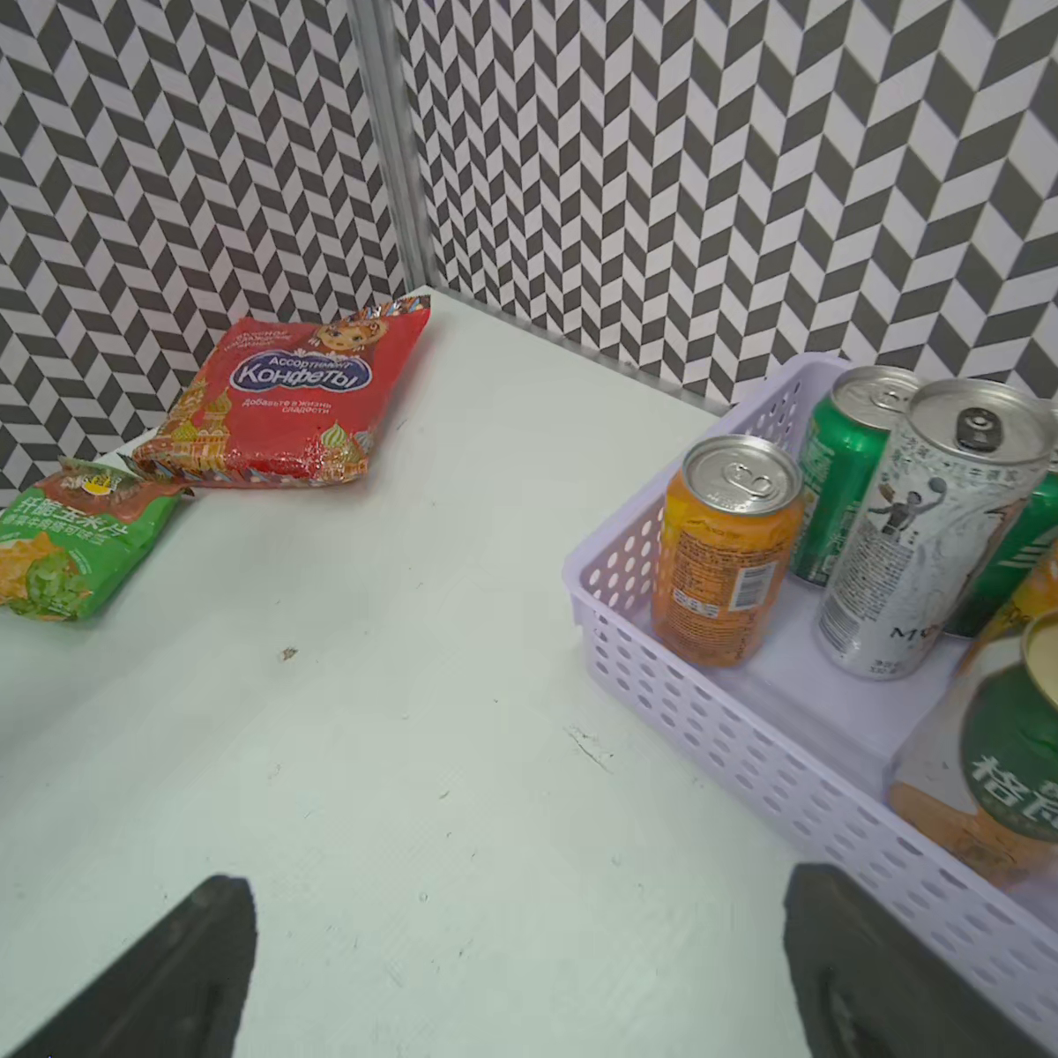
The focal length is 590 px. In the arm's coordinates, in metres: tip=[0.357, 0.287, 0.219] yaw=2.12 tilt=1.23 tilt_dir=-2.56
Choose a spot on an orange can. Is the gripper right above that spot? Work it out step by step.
Orange can: at (733, 494)
Spot straight below the gripper: below the image
Gap right in the image ≈ 0.109 m
Gap up in the image ≈ 0.184 m
Image right, in the arm's axes = (cos(yaw), sin(yaw)) = (cos(2.12), sin(2.12)) = (-0.522, 0.853)
Image up, in the arm's axes = (-sin(yaw), cos(yaw)) = (-0.853, -0.522)
Move = gap right × image right + gap up × image up = 0.109 × (-0.522, 0.853) + 0.184 × (-0.853, -0.522) = (-0.214, -0.003) m
New position = tip + move = (0.357, 0.287) + (-0.214, -0.003) = (0.143, 0.284) m
Length of the move = √((-0.214)² + (-0.003)²) = 0.214 m
Lined up (within 0.02 m)? 0.214 ≥ 0.02, so no
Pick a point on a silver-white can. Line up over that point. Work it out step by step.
Silver-white can: at (969, 450)
Spot straight below the gripper: below the image
Gap right in the image ≈ 0.190 m
Gap up in the image ≈ 0.167 m
Image right, in the arm's axes = (cos(yaw), sin(yaw)) = (cos(2.12), sin(2.12)) = (-0.522, 0.853)
Image up, in the arm's axes = (-sin(yaw), cos(yaw)) = (-0.853, -0.522)
Move = gap right × image right + gap up × image up = 0.190 × (-0.522, 0.853) + 0.167 × (-0.853, -0.522) = (-0.242, 0.075) m
New position = tip + move = (0.357, 0.287) + (-0.242, 0.075) = (0.115, 0.362) m
Length of the move = √((-0.242)² + 0.075²) = 0.253 m
Lined up to begin with (within 0.02 m)? 0.253 ≥ 0.02, so no
